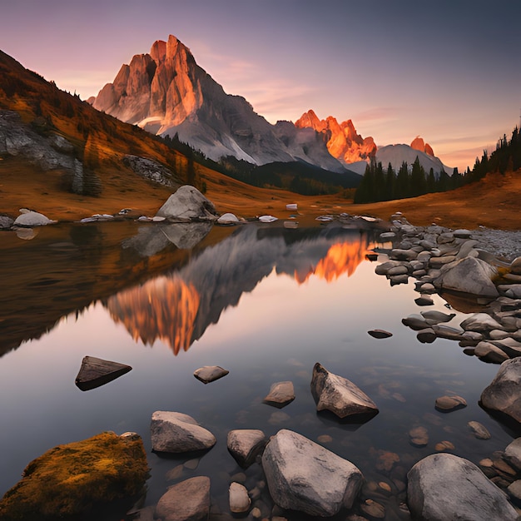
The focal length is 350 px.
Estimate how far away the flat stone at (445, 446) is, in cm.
534.0
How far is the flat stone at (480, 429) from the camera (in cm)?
566.4
